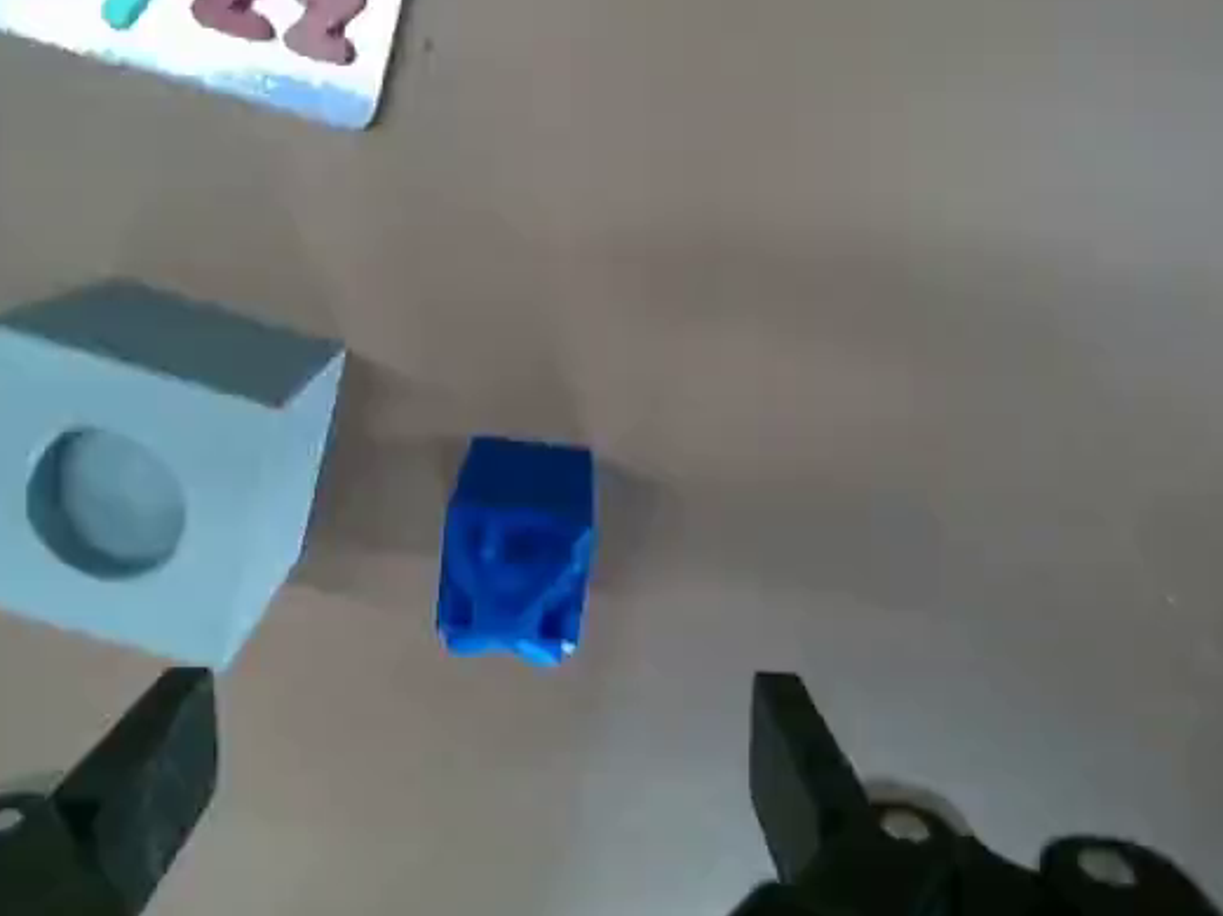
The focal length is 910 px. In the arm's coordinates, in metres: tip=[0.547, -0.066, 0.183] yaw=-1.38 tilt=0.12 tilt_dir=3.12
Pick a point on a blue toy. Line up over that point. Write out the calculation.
Blue toy: pixel (519, 546)
Spot straight below the gripper: (535, 403)
Error right in the image ≈ -0.002 m
Error up in the image ≈ -0.025 m
Image right, in the arm's axes = (cos(yaw), sin(yaw)) = (cos(-1.38), sin(-1.38)) = (0.190, -0.982)
Image up, in the arm's axes = (-sin(yaw), cos(yaw)) = (0.982, 0.190)
Move = error right * image right + error up * image up = -0.002 * (0.190, -0.982) + (-0.025) * (0.982, 0.190) = (-0.025, -0.003) m
New position = tip + move = (0.547, -0.066) + (-0.025, -0.003) = (0.522, -0.069) m
Distance to move = sqrt((-0.025)^2 + (-0.003)^2) = 0.025 m
Lined up to begin with (within 0.02 m)? 0.025 >= 0.02, so no
